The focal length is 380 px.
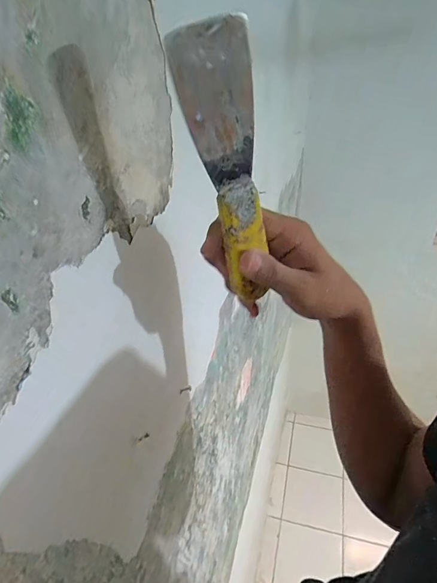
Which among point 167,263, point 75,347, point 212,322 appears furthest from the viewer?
point 212,322

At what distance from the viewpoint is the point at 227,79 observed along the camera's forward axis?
0.20 meters

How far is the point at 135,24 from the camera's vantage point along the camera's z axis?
263 mm

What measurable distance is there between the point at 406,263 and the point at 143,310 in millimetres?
1670

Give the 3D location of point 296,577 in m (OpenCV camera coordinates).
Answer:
(0.357, 1.319, 1.752)

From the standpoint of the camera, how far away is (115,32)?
24.5 cm

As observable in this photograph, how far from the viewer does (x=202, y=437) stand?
596 millimetres

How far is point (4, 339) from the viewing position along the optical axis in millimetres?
197

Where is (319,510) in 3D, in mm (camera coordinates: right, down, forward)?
(524, 1139, 1975)

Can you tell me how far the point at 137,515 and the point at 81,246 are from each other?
0.30 meters

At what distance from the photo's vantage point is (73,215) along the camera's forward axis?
9.21 inches

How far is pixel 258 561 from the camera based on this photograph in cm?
193.4

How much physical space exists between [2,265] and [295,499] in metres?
2.22

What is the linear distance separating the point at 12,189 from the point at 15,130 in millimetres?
28

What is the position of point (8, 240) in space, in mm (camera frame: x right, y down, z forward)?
(-105, -25, 190)

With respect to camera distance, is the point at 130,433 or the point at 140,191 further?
the point at 130,433

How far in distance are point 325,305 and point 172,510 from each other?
372 millimetres

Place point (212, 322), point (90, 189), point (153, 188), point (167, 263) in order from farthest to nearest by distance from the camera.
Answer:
point (212, 322) > point (167, 263) > point (153, 188) > point (90, 189)

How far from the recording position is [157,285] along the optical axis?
14.67 inches

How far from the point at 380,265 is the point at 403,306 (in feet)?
0.84

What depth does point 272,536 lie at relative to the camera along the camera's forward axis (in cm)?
199.1

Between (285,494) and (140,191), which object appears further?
(285,494)

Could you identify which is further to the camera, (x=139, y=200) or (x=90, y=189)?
(x=139, y=200)
